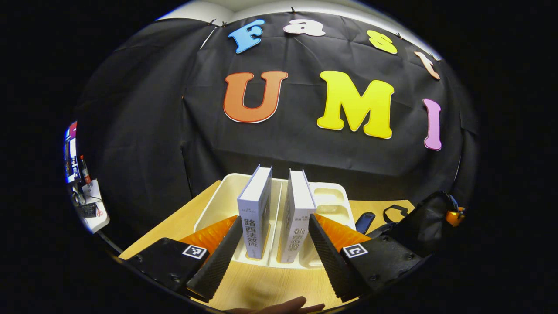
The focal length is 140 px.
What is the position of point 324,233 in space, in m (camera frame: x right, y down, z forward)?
(0.041, 0.074, 0.100)

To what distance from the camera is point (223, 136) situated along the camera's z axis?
60.1 cm

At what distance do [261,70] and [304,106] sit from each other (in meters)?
0.283

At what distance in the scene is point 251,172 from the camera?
620 millimetres

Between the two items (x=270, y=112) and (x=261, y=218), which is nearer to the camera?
(x=261, y=218)

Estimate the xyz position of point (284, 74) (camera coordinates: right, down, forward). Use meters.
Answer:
(0.033, -0.430, 0.512)

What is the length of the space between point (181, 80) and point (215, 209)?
0.776 m

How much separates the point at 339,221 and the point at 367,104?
51.8 cm

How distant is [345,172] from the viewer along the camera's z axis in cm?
53.4

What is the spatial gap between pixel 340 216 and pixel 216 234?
27.6cm

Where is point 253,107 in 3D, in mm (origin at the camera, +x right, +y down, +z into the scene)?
(-108, -254, 565)

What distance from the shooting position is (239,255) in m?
0.255

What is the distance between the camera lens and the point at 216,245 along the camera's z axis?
0.258ft

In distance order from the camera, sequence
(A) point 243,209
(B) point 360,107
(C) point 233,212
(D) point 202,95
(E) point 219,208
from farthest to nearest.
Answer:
(D) point 202,95 → (B) point 360,107 → (C) point 233,212 → (E) point 219,208 → (A) point 243,209

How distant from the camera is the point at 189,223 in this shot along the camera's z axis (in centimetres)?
32.9

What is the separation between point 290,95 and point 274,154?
0.976 feet

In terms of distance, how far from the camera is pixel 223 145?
0.610m

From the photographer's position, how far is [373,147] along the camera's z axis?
48.7cm

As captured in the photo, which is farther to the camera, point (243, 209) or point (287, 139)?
point (287, 139)

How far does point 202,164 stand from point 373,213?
0.886 metres

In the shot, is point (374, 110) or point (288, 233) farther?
point (374, 110)

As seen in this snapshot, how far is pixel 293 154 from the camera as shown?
564 millimetres

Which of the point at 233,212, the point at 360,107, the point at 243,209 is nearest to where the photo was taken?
the point at 243,209
